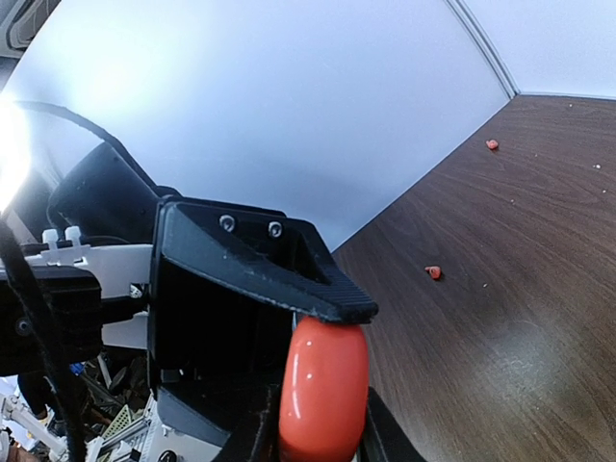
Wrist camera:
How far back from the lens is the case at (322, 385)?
Roughly 6.3 centimetres.

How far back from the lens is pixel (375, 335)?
Roughly 42.6 centimetres.

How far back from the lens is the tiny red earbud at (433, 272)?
Roughly 42.7 centimetres.

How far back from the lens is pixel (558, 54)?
Roughly 44.3 centimetres.

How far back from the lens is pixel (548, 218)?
Roughly 34.0 centimetres.

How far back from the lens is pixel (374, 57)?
Roughly 63.8 centimetres.

